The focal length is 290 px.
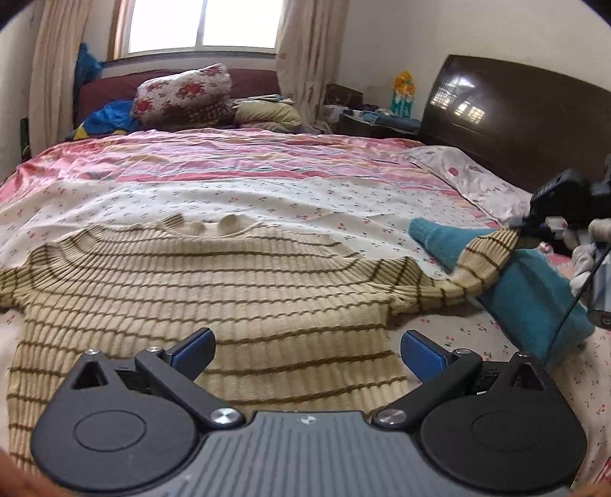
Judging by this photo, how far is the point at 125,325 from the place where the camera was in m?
0.217

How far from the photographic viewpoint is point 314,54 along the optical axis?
1708mm

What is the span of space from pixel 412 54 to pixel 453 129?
0.835 meters

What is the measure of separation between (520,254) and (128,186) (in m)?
0.705

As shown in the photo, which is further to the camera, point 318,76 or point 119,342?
point 318,76

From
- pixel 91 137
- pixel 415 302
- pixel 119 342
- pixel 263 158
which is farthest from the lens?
pixel 91 137

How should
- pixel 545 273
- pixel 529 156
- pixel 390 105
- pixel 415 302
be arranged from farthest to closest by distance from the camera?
1. pixel 390 105
2. pixel 529 156
3. pixel 545 273
4. pixel 415 302

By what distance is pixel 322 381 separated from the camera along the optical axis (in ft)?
0.699

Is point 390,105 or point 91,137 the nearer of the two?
point 91,137

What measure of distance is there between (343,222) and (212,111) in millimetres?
1419

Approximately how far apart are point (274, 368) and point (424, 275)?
0.199 m

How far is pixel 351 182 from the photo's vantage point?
0.675 metres

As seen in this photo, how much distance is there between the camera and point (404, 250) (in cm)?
43.3

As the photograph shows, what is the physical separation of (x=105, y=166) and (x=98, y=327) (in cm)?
62.4

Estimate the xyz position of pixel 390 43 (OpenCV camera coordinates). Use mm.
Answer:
(640, -1735, 1653)

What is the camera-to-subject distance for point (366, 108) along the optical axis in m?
1.868

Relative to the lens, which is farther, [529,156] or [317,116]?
[317,116]

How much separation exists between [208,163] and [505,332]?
27.25 inches

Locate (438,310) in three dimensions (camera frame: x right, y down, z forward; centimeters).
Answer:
(15.5, 5.2, 31.3)

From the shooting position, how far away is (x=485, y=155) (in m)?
1.019

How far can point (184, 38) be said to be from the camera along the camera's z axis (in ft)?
5.224

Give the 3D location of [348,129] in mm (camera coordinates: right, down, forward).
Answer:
(263, -901, 1708)

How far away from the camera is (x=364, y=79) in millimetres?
1990
